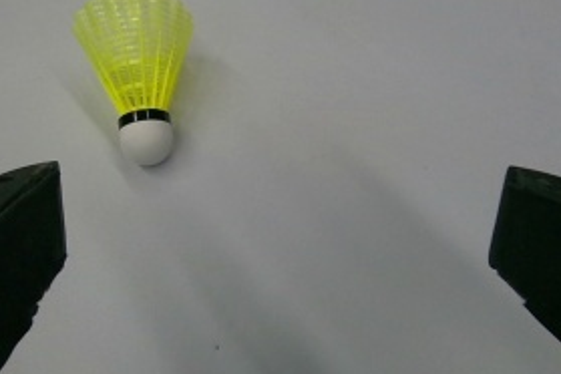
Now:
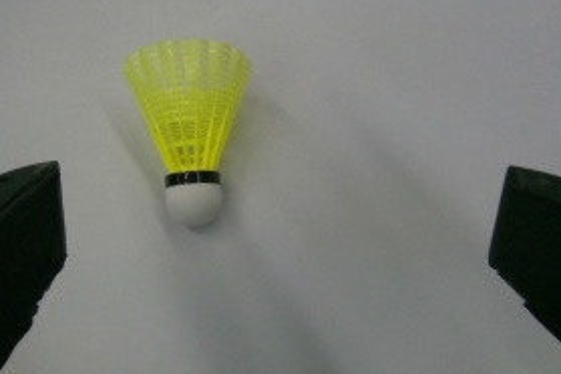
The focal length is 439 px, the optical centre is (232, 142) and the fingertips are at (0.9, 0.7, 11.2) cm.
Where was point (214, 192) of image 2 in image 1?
[164, 129]
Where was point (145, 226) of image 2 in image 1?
[102, 172]
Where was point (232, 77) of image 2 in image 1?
[173, 25]
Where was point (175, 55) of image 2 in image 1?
[118, 5]
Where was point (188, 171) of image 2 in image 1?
[137, 111]
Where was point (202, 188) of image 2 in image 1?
[152, 124]
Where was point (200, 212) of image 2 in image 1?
[151, 148]
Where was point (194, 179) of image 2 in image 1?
[143, 116]
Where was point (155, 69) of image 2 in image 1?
[100, 20]
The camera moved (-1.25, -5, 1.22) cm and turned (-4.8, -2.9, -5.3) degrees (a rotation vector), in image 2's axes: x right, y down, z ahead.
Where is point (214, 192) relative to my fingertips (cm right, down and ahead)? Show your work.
Match in image 1: (164, 129)
Lens distortion: small
Without the rotation = (164, 129) rotated by (4.8, 2.9, 5.3) degrees = (189, 87)
Parallax in y = 87 - 192 = -105 px
Pixels from centre = 87 - 142 = -55 px
Depth = (focal length * move down - pixels from centre * move ahead) / parallax = (439 * (-5) - (-55) * 1.22) / (-105) = (-2195 - (-67.1)) / (-105) = -2127.9 / (-105) = 20.3 cm
Right of the camera = (x - centre x) * depth / focal length = (214 - 232) * 20.3 / 439 = -0.8 cm
Down from the camera = (y - centre y) * depth / focal length = (192 - 142) * 20.3 / 439 = 2.3 cm
From the fingertips = (right, down, depth) - fingertips = (-0.8, 2.3, 20.3) - (0.9, 0.7, 11.2) = (-1.7, 1.6, 9.1) cm
Would closing now pinch that exact spot? no
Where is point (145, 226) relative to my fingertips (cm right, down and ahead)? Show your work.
Match in image 1: (102, 172)
Lens distortion: small
Without the rotation = (102, 172) rotated by (4.8, 2.9, 5.3) degrees = (125, 124)
Parallax in y = 124 - 226 = -102 px
Pixels from centre = 124 - 142 = -18 px
Depth = (focal length * move down - pixels from centre * move ahead) / parallax = (439 * (-5) - (-18) * 1.22) / (-102) = (-2195 - (-21.96)) / (-102) = -2173.04 / (-102) = 21.3 cm
Right of the camera = (x - centre x) * depth / focal length = (145 - 232) * 21.3 / 439 = -4.2 cm
Down from the camera = (y - centre y) * depth / focal length = (226 - 142) * 21.3 / 439 = 4.1 cm
From the fingertips = (right, down, depth) - fingertips = (-4.2, 4.1, 21.3) - (0.9, 0.7, 11.2) = (-5.1, 3.4, 10.1) cm
Would closing now pinch that exact spot? no
